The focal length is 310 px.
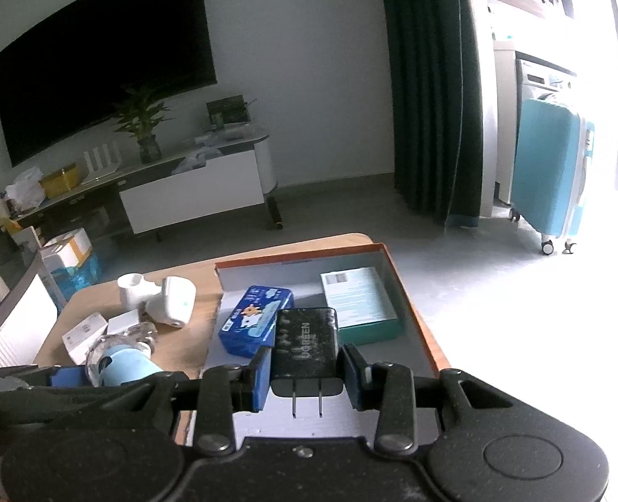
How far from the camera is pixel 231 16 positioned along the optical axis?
3.852 feet

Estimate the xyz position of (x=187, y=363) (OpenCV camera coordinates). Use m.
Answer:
(-0.139, 0.126, 0.319)

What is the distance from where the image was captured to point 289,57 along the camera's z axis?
132.3 centimetres

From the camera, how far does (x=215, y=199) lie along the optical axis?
4.008 feet

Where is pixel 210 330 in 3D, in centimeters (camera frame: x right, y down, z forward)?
(-12.3, 9.7, 36.3)

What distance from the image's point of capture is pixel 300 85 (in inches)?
55.55

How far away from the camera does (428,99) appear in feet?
3.62

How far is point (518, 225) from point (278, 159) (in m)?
1.27

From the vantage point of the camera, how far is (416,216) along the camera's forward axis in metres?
1.40

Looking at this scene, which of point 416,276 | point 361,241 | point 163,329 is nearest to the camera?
point 163,329

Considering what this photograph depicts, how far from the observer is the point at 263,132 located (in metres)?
1.36

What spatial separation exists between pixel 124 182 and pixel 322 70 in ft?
3.54

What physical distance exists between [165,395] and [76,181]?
1.79 meters

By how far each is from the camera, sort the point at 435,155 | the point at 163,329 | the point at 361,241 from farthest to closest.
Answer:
the point at 435,155
the point at 361,241
the point at 163,329

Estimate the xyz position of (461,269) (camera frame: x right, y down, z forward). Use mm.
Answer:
(549, 59, 1027)

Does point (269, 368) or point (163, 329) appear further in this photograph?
point (163, 329)

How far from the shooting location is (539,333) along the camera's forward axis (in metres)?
0.72

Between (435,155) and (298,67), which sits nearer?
(435,155)

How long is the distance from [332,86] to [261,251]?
1251 millimetres

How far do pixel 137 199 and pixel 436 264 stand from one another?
3.944ft

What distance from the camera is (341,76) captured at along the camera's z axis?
1.40 m

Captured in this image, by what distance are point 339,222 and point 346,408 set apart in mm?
1199

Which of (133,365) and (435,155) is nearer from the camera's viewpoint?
(133,365)
